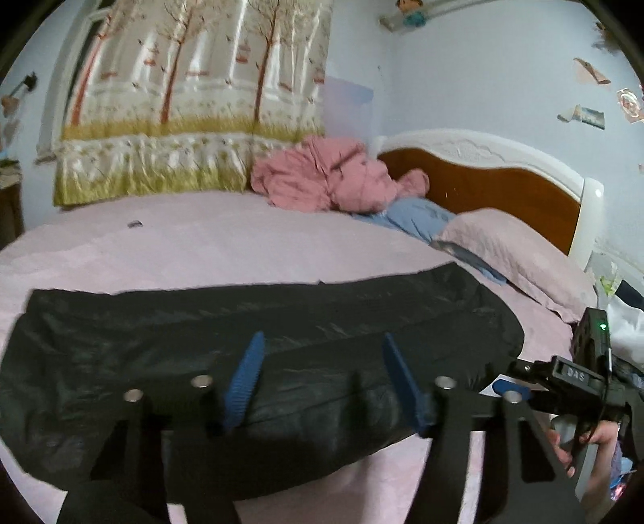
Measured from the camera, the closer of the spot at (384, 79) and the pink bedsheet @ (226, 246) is the pink bedsheet @ (226, 246).
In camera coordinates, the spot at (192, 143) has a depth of 101 cm.
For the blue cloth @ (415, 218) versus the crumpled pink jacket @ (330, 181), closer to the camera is the blue cloth.
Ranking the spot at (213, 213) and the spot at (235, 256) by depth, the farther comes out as the spot at (213, 213).
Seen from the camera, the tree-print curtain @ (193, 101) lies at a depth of 90 cm.
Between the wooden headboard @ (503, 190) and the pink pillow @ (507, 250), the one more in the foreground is the pink pillow.
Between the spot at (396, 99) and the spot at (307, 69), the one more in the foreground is the spot at (307, 69).
